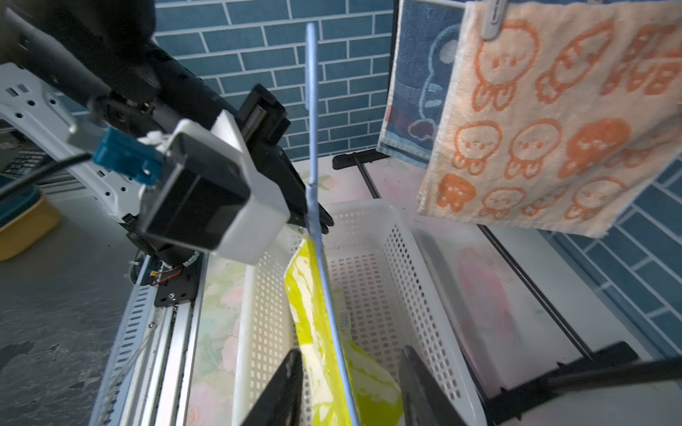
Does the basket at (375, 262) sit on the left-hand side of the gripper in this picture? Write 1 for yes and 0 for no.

0

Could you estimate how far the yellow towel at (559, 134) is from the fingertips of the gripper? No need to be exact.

31 cm

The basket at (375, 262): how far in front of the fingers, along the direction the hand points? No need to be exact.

33 cm

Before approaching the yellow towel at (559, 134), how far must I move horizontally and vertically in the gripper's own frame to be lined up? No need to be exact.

22 cm to the right, 5 cm up

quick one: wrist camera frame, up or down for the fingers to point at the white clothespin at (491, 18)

Up

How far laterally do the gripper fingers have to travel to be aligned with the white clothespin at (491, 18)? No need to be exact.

11 cm to the right

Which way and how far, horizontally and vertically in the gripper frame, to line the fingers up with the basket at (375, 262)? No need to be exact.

6 cm to the right, 19 cm down

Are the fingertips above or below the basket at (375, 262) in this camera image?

Below

